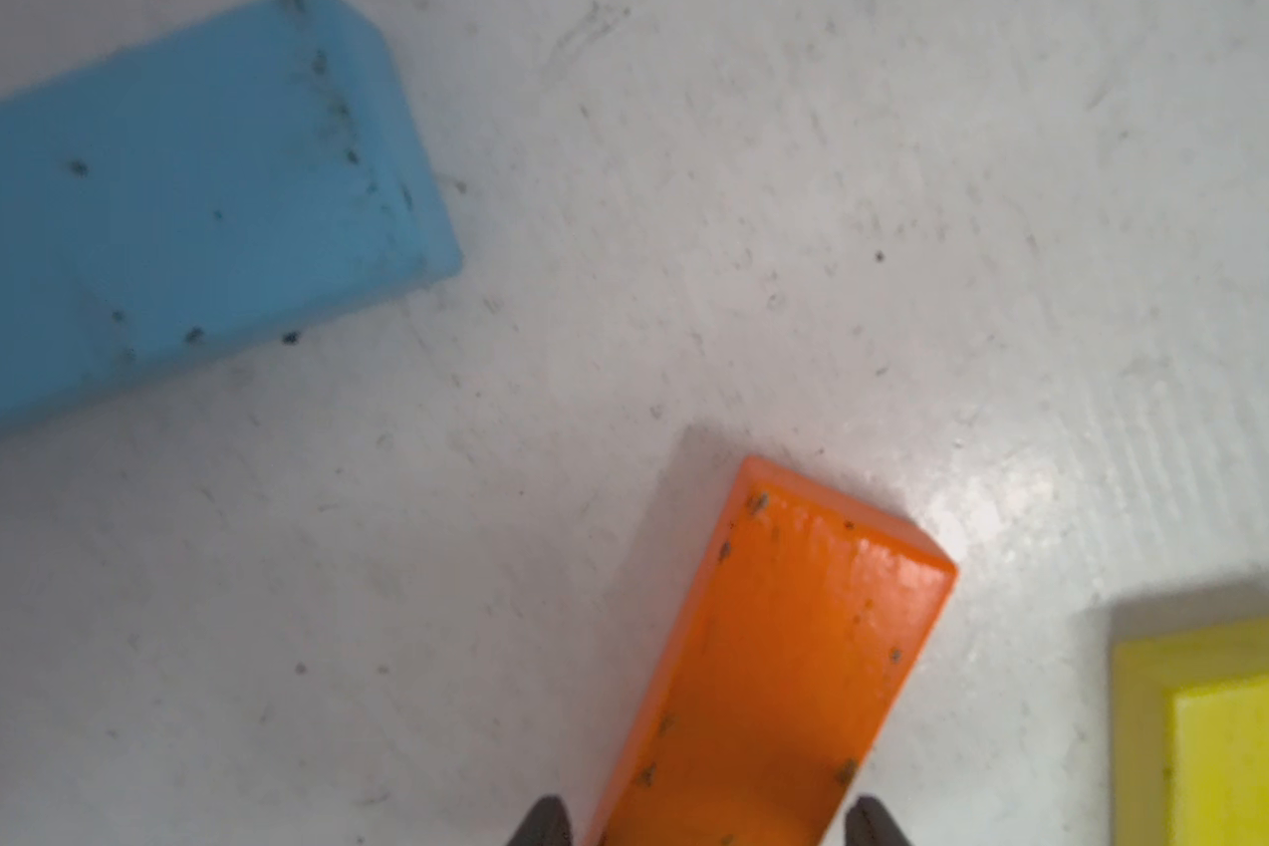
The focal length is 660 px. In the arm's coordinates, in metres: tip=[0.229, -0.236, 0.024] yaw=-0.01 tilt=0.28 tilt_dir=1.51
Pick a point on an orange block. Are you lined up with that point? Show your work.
Orange block: at (789, 678)
Where the gripper would land: (678, 816)
Error right in the image ≈ 0.014 m
Error up in the image ≈ 0.023 m
Image right, in the arm's axes = (cos(yaw), sin(yaw)) = (cos(-0.01), sin(-0.01)) = (1.000, -0.010)
Image up, in the arm's axes = (-sin(yaw), cos(yaw)) = (0.010, 1.000)
Move = error right × image right + error up × image up = 0.014 × (1.000, -0.010) + 0.023 × (0.010, 1.000) = (0.014, 0.023) m
New position = tip + move = (0.229, -0.236) + (0.014, 0.023) = (0.243, -0.213) m
Distance to move = √(0.014² + 0.023²) = 0.027 m
Lined up (within 0.02 m)? 0.027 ≥ 0.02, so no
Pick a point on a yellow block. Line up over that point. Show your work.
Yellow block: at (1255, 811)
Where the gripper would land: (678, 816)
Error right in the image ≈ 0.079 m
Error up in the image ≈ 0.003 m
Image right, in the arm's axes = (cos(yaw), sin(yaw)) = (cos(-0.01), sin(-0.01)) = (1.000, -0.010)
Image up, in the arm's axes = (-sin(yaw), cos(yaw)) = (0.010, 1.000)
Move = error right × image right + error up × image up = 0.079 × (1.000, -0.010) + 0.003 × (0.010, 1.000) = (0.079, 0.002) m
New position = tip + move = (0.229, -0.236) + (0.079, 0.002) = (0.308, -0.234) m
Distance to move = √(0.079² + 0.002²) = 0.079 m
Lined up to begin with (within 0.02 m)? 0.079 ≥ 0.02, so no
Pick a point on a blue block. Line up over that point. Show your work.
Blue block: at (55, 234)
Where the gripper would land: (678, 816)
Error right in the image ≈ -0.069 m
Error up in the image ≈ 0.074 m
Image right, in the arm's axes = (cos(yaw), sin(yaw)) = (cos(-0.01), sin(-0.01)) = (1.000, -0.010)
Image up, in the arm's axes = (-sin(yaw), cos(yaw)) = (0.010, 1.000)
Move = error right × image right + error up × image up = -0.069 × (1.000, -0.010) + 0.074 × (0.010, 1.000) = (-0.068, 0.075) m
New position = tip + move = (0.229, -0.236) + (-0.068, 0.075) = (0.161, -0.161) m
Distance to move = √((-0.068)² + 0.075²) = 0.101 m
Lined up to begin with (within 0.02 m)? 0.101 ≥ 0.02, so no
